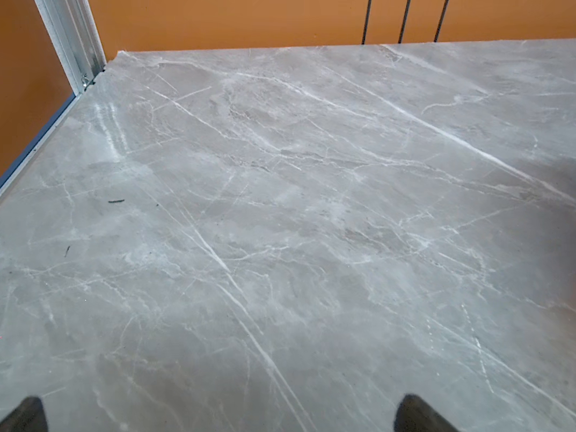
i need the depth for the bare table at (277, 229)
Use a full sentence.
In this image, the depth of the bare table at (277, 229) is roughly 236 mm.
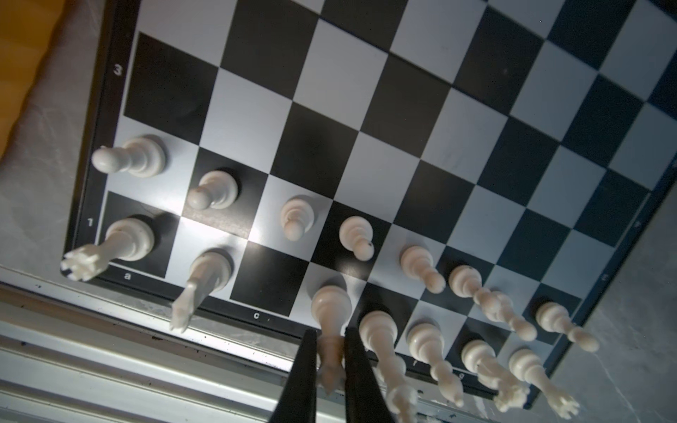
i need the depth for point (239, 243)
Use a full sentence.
In this image, the depth of point (239, 243) is roughly 115 mm.
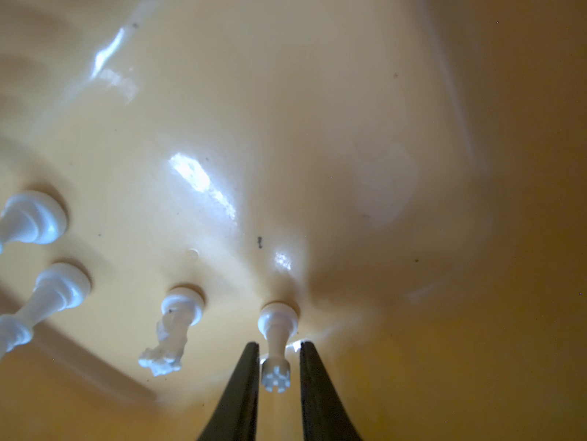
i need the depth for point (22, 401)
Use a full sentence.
In this image, the depth of point (22, 401) is roughly 115 mm.
